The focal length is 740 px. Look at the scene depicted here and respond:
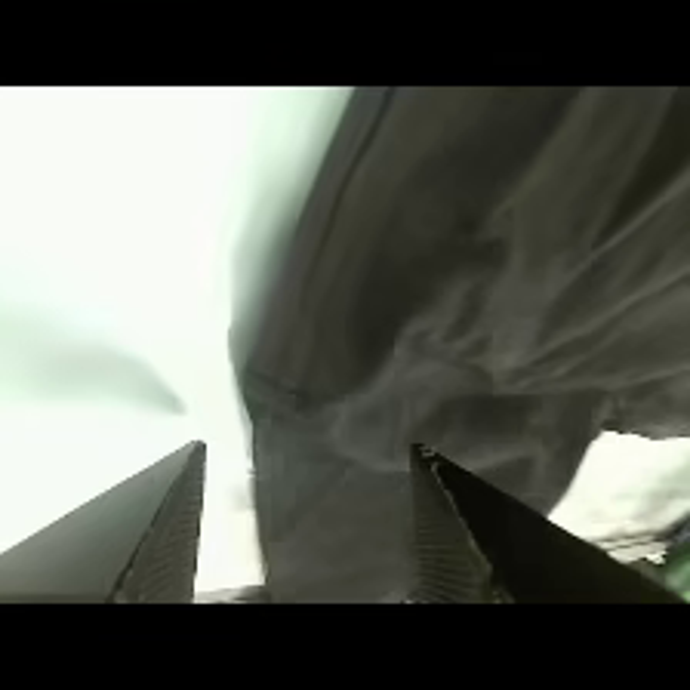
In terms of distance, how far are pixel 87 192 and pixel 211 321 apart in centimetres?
4.5

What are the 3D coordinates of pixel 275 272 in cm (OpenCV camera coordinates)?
(-1.0, -1.8, 15.5)

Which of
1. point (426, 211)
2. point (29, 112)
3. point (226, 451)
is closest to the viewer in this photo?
point (29, 112)

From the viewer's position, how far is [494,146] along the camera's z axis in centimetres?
15.3

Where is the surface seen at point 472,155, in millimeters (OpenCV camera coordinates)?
(31, -42, 153)

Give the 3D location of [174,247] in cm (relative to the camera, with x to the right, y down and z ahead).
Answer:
(-2.7, -2.0, 13.7)

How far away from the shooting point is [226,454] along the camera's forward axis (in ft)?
0.654

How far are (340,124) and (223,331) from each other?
5.2cm

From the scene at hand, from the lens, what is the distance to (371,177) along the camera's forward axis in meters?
0.144

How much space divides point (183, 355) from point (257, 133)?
54 millimetres

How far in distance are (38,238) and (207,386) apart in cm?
6.1

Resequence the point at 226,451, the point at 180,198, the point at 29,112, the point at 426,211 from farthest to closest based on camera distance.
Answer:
the point at 226,451, the point at 426,211, the point at 180,198, the point at 29,112

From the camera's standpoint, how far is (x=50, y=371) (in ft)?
0.475

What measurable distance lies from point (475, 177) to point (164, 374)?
3.12 inches

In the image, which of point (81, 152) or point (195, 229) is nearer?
point (81, 152)

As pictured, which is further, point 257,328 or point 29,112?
point 257,328

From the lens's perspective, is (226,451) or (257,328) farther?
(226,451)

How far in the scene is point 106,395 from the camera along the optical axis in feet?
0.518

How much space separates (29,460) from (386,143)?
0.101 metres

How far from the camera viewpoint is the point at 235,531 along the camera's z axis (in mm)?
238

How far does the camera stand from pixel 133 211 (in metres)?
0.126

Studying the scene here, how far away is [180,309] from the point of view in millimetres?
149

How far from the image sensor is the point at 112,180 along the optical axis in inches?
4.71
